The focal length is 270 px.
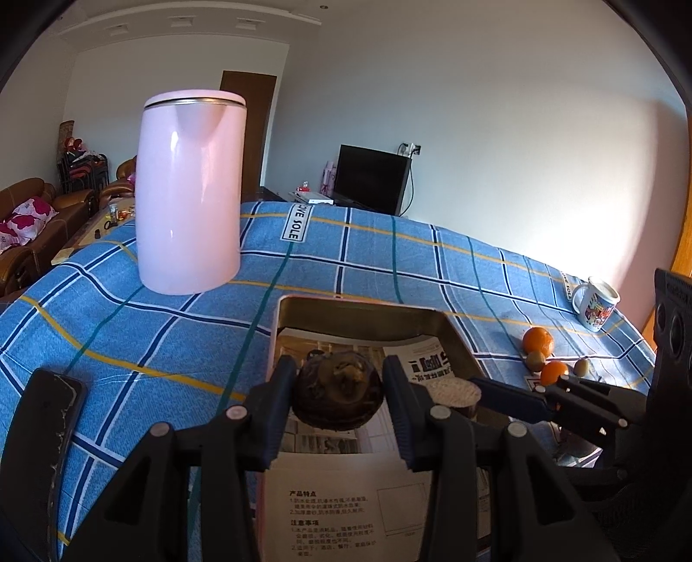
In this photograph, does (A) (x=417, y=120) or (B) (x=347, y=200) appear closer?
(A) (x=417, y=120)

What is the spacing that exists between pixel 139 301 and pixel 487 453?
0.309 meters

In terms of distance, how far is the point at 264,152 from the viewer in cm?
378.5

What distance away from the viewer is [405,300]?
0.326 meters

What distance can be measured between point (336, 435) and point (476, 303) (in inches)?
11.93

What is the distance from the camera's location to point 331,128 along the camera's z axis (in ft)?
7.495

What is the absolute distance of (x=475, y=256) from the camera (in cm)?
43.1

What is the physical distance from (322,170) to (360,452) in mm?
2790

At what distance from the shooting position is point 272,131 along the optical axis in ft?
11.741

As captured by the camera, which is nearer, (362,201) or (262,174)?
(362,201)

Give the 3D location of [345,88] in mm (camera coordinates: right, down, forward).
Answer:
(66, -2021, 1995)

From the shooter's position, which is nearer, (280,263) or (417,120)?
(280,263)

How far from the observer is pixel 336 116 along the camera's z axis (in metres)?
2.197

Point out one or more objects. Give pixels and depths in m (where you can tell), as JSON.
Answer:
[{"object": "paper-lined metal tray", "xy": [357, 306], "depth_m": 0.220}, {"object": "cup", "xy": [454, 394], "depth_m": 0.126}, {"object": "oranges", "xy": [539, 341], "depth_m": 0.254}, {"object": "printed white mug", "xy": [596, 304]}, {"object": "tall pink kettle", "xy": [190, 194], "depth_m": 0.213}]

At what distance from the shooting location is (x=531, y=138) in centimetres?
89.1

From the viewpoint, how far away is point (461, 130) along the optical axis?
48.32 inches

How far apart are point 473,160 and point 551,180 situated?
0.485 meters

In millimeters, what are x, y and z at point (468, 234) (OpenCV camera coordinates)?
(753, -358, 1378)
